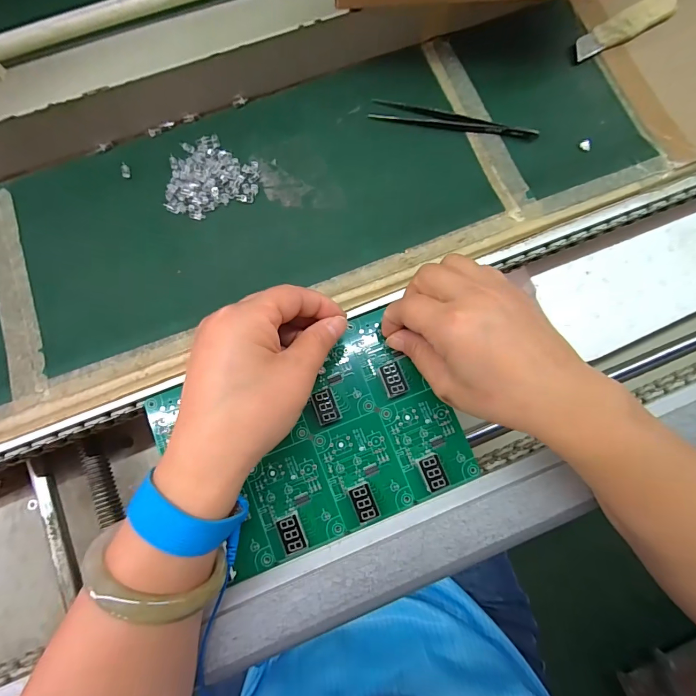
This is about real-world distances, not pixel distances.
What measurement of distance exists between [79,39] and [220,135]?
12.68 inches

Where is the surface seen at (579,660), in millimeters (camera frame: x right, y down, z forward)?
(611, 827, 1006)

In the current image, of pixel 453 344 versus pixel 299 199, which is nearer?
pixel 453 344

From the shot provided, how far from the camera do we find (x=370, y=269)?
28.3cm

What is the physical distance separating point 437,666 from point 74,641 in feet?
0.937

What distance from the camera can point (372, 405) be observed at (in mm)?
277

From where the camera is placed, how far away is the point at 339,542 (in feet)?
0.833

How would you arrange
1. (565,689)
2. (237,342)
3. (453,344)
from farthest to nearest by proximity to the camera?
(565,689), (453,344), (237,342)

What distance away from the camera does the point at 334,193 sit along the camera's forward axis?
0.296 metres

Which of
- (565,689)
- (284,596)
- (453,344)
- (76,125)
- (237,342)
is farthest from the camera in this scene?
(565,689)

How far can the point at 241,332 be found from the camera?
18.9 cm

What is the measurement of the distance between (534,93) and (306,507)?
381mm

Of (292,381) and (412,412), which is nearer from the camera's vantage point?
(292,381)

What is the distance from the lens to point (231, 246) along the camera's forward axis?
0.286 meters

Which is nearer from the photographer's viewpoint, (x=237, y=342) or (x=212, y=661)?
(x=237, y=342)

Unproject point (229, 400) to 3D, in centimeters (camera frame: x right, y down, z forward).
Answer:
(-5.7, 2.5, 18.0)

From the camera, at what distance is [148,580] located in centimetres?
17.6

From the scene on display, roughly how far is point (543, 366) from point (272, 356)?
0.146m

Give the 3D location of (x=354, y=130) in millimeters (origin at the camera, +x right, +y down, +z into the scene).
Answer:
(5, -175, 309)

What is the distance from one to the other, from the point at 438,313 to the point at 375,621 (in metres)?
0.313

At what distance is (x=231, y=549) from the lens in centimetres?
22.3

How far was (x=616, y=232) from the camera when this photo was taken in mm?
352

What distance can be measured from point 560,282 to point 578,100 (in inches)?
5.95
